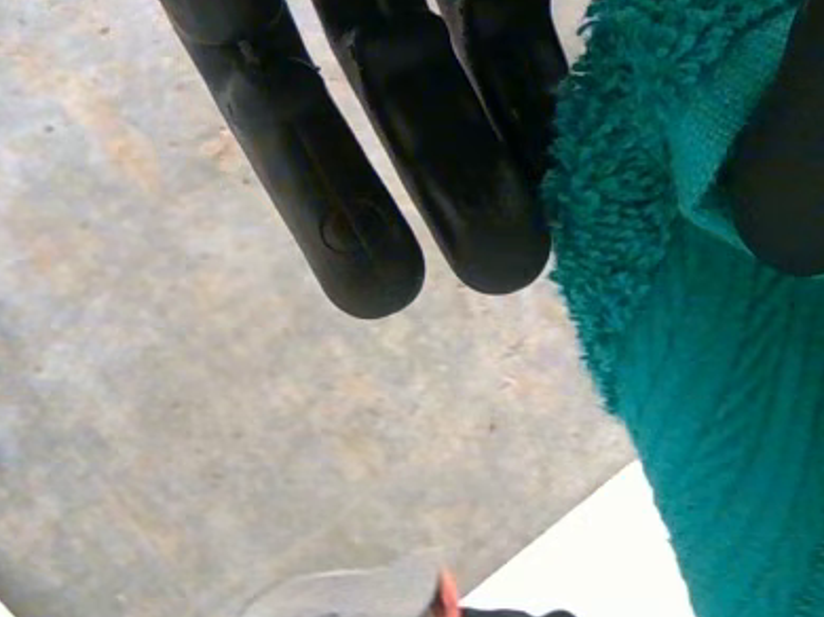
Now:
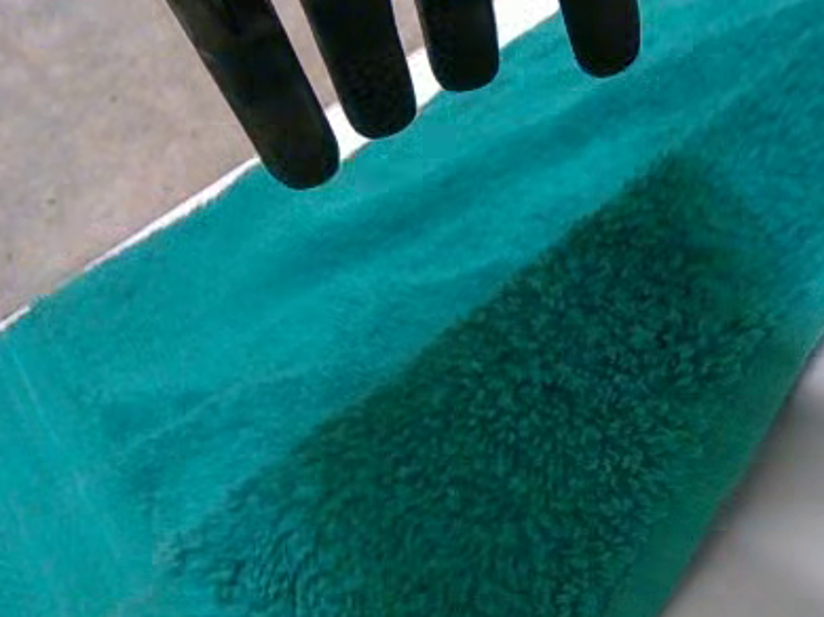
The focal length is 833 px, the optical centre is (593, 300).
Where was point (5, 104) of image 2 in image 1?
[547, 359]
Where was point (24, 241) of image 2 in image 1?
[556, 470]
